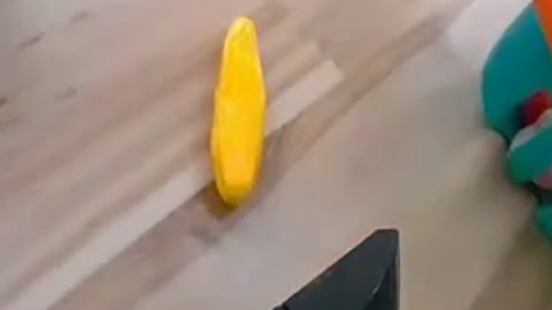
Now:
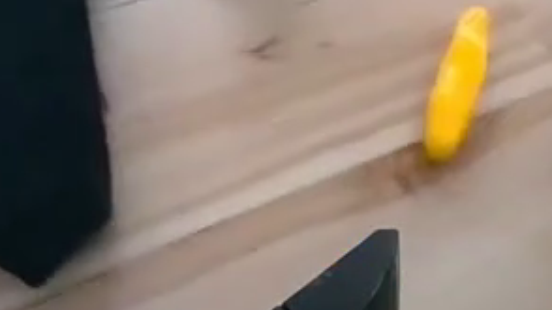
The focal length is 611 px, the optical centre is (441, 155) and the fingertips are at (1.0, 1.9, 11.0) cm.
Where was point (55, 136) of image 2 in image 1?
out of view
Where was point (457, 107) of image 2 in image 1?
[245, 144]
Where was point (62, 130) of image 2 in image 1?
out of view
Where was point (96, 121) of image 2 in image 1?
out of view
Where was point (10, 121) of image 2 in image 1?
out of view
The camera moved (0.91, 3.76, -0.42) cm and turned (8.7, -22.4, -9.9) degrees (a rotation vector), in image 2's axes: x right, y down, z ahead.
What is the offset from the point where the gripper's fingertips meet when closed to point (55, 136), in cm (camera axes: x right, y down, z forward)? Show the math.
In image 1: out of view, so can't triangulate
Depth ≈ 15.2 cm
Right of the camera = (x - centre x) × depth / focal length = (55 - 441) × 15.2 / 611 = -9.6 cm
Down from the camera = (y - centre y) × depth / focal length = (136 - 155) × 15.2 / 611 = -0.5 cm
From the fingertips = (right, down, depth) - fingertips = (-9.6, -0.5, 15.2) - (1.0, 1.9, 11.0) = (-10.6, -2.4, 4.2) cm
Between the fingers? no
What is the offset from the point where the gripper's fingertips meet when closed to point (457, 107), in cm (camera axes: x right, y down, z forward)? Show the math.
In image 1: (245, 144)
Lens distortion: small
With the camera's turn undone = (245, 144) rotated by (-8.7, 22.4, 9.9) degrees = (486, 224)
Parallax in y = 224 - 107 = 117 px
Pixels from centre = 224 - 155 = 69 px
Depth = (focal length × move down - pixels from centre × move ahead) / parallax = (611 × 3.76 - 69 × (-0.42)) / 117 = (2297.36 - (-28.98)) / 117 = 2326.34 / 117 = 19.9 cm
Right of the camera = (x - centre x) × depth / focal length = (457 - 441) × 19.9 / 611 = 0.5 cm
Down from the camera = (y - centre y) × depth / focal length = (107 - 155) × 19.9 / 611 = -1.6 cm
From the fingertips = (right, down, depth) - fingertips = (0.5, -1.6, 19.9) - (1.0, 1.9, 11.0) = (-0.5, -3.5, 8.9) cm
Between the fingers? no
